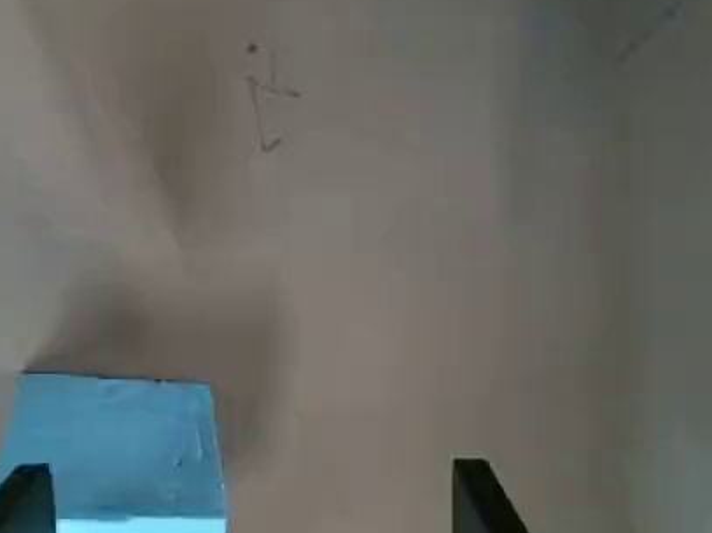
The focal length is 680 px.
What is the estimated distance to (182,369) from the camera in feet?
0.73

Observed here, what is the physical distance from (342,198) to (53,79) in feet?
0.30

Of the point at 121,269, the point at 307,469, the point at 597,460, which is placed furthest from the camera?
the point at 597,460

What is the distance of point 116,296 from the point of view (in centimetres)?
20.5

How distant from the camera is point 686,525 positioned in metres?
0.34

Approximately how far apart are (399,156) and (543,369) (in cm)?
10.9

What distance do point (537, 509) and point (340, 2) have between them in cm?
22.8

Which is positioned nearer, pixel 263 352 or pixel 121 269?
pixel 121 269

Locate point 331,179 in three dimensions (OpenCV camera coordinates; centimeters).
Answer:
(-0.8, -2.7, 20.9)

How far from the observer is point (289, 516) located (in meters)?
0.26

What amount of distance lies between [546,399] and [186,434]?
0.14 meters

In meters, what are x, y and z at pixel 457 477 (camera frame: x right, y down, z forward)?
(0.020, 0.042, 0.139)

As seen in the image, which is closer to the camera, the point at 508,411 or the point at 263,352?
the point at 263,352

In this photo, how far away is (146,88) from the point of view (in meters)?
0.18

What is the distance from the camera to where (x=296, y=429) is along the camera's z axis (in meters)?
0.25

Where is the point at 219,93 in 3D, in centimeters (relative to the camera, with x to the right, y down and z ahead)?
(-3.9, -4.9, 18.7)

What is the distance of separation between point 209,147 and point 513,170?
0.10 m

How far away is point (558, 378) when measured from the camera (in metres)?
0.27

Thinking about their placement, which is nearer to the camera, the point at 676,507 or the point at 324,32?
the point at 324,32

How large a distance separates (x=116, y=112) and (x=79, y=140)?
1.3 cm

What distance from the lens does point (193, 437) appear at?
202 millimetres

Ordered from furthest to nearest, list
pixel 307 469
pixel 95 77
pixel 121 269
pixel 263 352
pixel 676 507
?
pixel 676 507
pixel 307 469
pixel 263 352
pixel 121 269
pixel 95 77

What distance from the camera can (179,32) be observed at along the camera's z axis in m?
0.18
